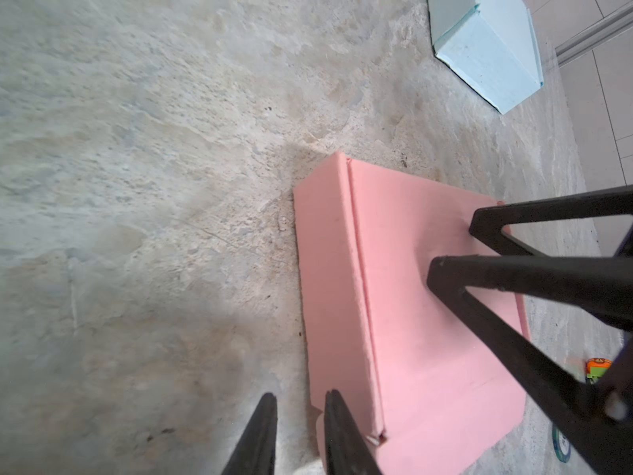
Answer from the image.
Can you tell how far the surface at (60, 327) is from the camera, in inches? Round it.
3 inches.
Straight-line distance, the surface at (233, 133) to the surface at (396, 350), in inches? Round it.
5 inches.
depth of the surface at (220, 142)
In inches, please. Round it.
5 inches.
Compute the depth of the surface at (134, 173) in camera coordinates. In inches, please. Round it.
4 inches.
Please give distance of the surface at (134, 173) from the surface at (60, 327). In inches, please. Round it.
2 inches.
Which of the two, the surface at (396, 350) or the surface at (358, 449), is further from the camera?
The surface at (396, 350).
